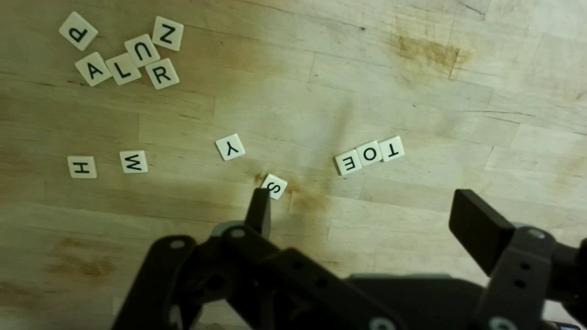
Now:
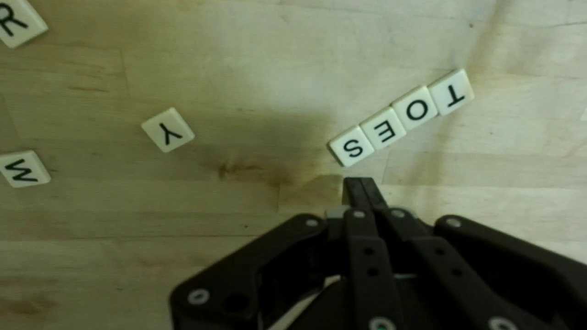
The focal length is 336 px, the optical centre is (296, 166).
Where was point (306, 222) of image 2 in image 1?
on the gripper
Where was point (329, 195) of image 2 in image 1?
[322, 203]
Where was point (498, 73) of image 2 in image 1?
[431, 134]
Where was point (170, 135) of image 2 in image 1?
[231, 150]
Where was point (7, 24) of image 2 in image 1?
[160, 77]
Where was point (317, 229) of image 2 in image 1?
on the gripper
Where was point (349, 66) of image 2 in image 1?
[343, 120]
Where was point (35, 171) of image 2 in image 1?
[142, 163]
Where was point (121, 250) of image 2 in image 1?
[175, 228]
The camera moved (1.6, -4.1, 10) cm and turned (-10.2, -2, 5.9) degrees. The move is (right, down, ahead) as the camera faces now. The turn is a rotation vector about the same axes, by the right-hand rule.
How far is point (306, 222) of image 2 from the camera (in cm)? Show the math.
Match in image 1: it moves with the camera, so can't triangulate
Estimated depth ≈ 11.9 cm
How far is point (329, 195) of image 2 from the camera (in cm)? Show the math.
Match in image 1: (322, 203)
Lens distortion: small
With the camera's turn undone = (322, 203) rotated by (10.2, 2, -5.9) degrees = (334, 140)
Parallax in y = 140 − 195 = -55 px
Pixels from centre = 140 − 166 = -26 px
Depth = (focal length × move down − pixels from centre × move ahead) / parallax = (336 × (-4.1) − (-26) × 10) / (-55) = (-1377.6 − (-260)) / (-55) = -1117.6 / (-55) = 20.3 cm
